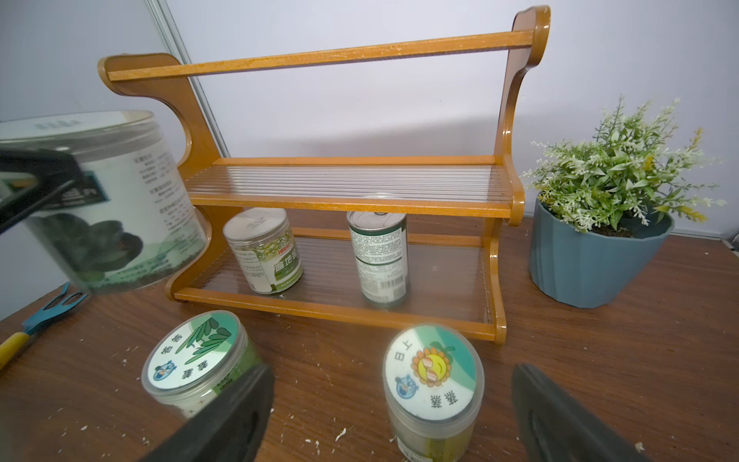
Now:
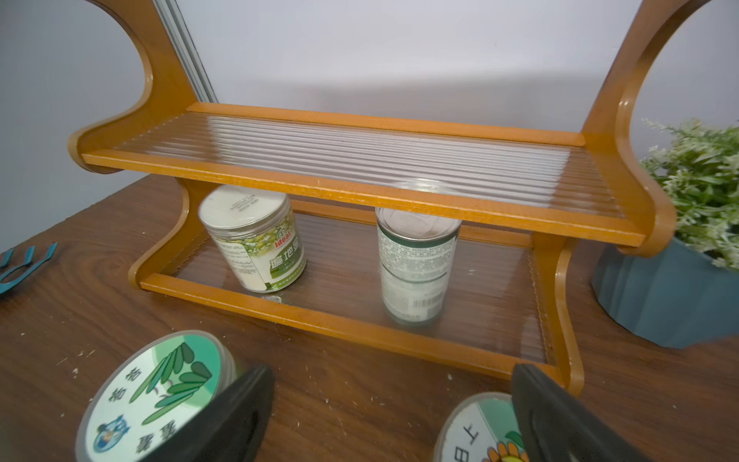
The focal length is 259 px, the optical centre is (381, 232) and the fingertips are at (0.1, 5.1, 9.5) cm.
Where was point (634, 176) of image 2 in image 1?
[508, 176]
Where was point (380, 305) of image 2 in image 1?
[360, 295]
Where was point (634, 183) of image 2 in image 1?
[508, 180]
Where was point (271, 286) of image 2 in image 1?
[275, 287]
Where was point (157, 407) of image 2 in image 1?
[194, 354]
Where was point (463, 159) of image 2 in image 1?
[408, 179]
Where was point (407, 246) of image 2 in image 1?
[367, 235]
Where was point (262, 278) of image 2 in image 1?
[268, 280]
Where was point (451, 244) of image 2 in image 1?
[399, 233]
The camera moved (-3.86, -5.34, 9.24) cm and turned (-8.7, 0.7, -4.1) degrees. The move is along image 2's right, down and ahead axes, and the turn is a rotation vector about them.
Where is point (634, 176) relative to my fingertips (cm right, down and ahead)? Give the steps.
Match in image 1: (508, 176)
Lens distortion: small
With the camera's turn undone = (508, 176) rotated by (8.7, -0.7, 4.1) degrees = (515, 143)
Shift in x = 515 - 634 = -119 px
Pixels from centre = 515 - 381 = 134 px
Depth = (focal length * move right - pixels from centre * move ahead) / shift = (259 * (-3.86) - 134 * 9.24) / (-119) = (-999.74 - 1238.16) / (-119) = -2237.9 / (-119) = 18.8 cm
Right of the camera: about 18.4 cm
Down from the camera: about -3.8 cm
From the fingertips = (right, down, depth) - fingertips = (18.4, -3.8, 18.8) - (0.1, 5.1, 9.5) = (18.3, -8.9, 9.3) cm
Would closing now pinch that exact spot? no
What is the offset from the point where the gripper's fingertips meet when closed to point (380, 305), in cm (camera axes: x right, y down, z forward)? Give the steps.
Match in image 1: (360, 295)
Lens distortion: small
With the camera's turn undone = (360, 295) rotated by (8.7, -0.7, 4.1) degrees = (354, 253)
Shift in y = 253 - 305 = -52 px
Pixels from centre = 253 - 232 = 21 px
Depth = (focal length * move down - pixels from centre * move ahead) / shift = (259 * (-5.34) - 21 * 9.24) / (-52) = (-1383.06 - 194.04) / (-52) = -1577.1 / (-52) = 30.3 cm
Right of the camera: about -0.1 cm
Down from the camera: about 7.8 cm
From the fingertips = (right, down, depth) - fingertips = (-0.1, 7.8, 30.3) - (0.1, 5.1, 9.5) = (-0.2, 2.7, 20.8) cm
Would closing now pinch that exact spot? no
